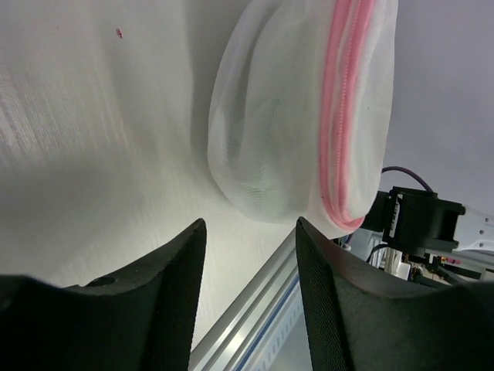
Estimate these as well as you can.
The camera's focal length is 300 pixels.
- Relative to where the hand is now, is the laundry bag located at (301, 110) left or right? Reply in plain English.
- Pretty sure it's right.
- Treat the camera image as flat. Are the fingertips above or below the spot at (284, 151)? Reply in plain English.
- In the camera image, the fingertips are below the spot at (284, 151).
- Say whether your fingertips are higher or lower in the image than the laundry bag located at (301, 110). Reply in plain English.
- In the image, the fingertips appear lower than the laundry bag located at (301, 110).
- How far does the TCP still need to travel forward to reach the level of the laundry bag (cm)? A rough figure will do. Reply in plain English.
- 5 centimeters from the fingertips.
